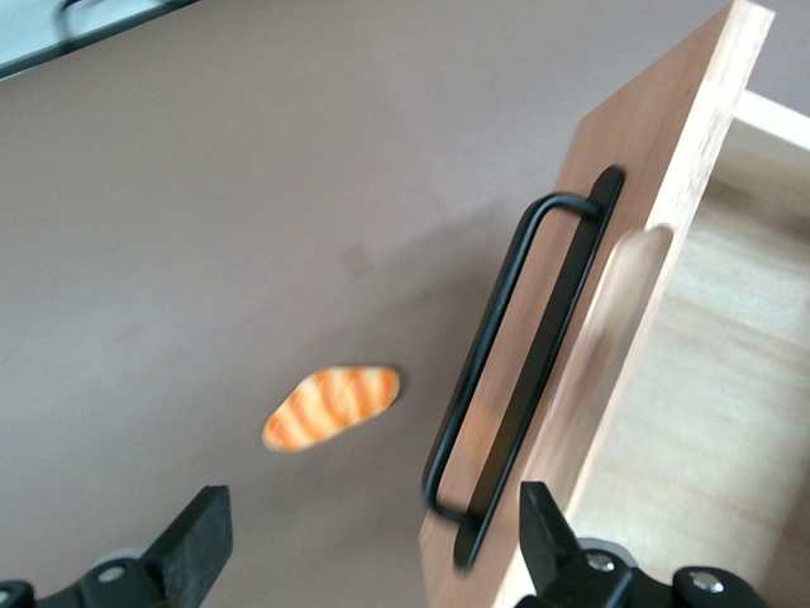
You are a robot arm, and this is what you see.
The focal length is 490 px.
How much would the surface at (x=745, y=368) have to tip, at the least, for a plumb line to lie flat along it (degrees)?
85°
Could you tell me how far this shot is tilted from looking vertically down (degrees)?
6°
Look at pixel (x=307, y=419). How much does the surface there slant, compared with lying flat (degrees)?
13°
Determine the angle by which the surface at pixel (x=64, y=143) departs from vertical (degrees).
90°
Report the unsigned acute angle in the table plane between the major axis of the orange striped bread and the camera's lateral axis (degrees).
25°
